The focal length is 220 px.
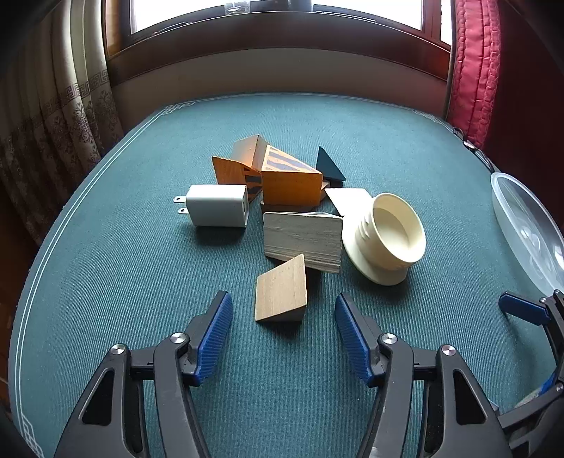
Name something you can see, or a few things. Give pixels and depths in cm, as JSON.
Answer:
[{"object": "cream round container", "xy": [391, 236], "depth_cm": 13.5}, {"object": "pale grey wooden block", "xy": [303, 240], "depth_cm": 12.1}, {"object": "plain wooden wedge", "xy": [281, 290], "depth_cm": 11.4}, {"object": "white plug charger", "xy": [217, 205], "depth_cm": 14.4}, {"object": "dark blue triangular block", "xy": [329, 166], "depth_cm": 17.5}]

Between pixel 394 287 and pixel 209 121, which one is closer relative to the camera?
pixel 394 287

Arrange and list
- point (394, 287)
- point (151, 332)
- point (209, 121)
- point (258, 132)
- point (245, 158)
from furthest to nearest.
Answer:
point (209, 121)
point (258, 132)
point (245, 158)
point (394, 287)
point (151, 332)

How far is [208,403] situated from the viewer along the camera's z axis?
8.6 cm

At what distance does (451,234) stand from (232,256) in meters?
0.195

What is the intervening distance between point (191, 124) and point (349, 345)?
15.01 inches

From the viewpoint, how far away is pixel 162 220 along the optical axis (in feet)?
0.555

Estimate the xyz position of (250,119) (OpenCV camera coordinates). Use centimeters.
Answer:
(-5.2, -19.1, 30.9)

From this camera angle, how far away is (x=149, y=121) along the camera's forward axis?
36.1 centimetres

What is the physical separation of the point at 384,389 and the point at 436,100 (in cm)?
74.9

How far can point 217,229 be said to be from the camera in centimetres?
16.2

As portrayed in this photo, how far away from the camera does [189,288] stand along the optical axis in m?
0.131

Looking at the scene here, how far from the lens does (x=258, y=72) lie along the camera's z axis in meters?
0.435

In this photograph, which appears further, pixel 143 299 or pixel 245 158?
pixel 245 158

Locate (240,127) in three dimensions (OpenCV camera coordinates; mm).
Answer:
(-62, -165, 290)

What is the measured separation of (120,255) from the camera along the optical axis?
0.145 metres

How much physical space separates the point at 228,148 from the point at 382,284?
0.737 ft

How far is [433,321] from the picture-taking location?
0.113 metres
